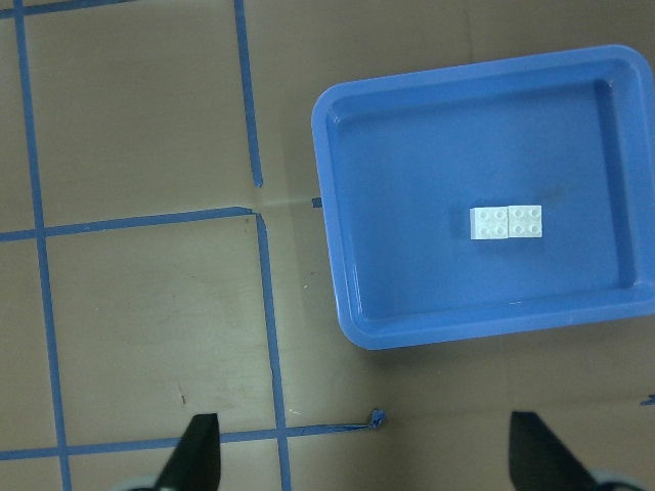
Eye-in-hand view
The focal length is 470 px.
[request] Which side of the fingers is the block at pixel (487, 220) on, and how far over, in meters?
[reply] Best guess: 0.143 m right.
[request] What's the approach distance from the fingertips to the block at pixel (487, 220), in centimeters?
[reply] Approx. 32.3 cm.
